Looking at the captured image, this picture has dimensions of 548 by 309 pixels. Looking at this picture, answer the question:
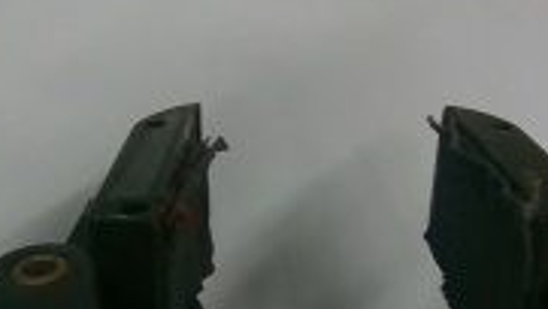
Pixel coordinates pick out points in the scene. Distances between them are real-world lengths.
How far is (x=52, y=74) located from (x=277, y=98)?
4.9 cm

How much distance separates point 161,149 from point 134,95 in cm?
5.7

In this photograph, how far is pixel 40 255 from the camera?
0.072 m

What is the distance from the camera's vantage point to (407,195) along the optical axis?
135 mm

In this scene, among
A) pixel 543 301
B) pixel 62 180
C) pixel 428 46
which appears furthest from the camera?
pixel 428 46

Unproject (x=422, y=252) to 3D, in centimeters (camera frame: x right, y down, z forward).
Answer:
(2.9, 1.9, 13.0)

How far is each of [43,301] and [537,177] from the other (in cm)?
5.8

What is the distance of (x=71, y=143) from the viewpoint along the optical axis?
13.4cm

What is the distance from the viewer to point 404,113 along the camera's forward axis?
14.3cm

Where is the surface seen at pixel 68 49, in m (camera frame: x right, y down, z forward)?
(-0.046, -0.023, 0.144)

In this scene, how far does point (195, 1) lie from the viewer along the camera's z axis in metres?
0.152

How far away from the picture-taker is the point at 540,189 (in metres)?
0.078

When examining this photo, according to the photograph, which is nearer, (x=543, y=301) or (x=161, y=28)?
(x=543, y=301)

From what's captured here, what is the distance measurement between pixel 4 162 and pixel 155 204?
69mm

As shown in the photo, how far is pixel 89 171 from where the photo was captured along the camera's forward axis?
13.2 centimetres

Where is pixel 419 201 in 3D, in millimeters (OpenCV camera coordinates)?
(29, 9, 135)

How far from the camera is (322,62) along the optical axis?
147 millimetres

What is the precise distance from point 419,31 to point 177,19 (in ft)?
0.184

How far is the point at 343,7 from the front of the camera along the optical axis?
6.09 inches

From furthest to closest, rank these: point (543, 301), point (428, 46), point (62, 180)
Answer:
point (428, 46) → point (62, 180) → point (543, 301)

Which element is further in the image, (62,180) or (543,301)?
(62,180)

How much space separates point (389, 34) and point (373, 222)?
4.6cm
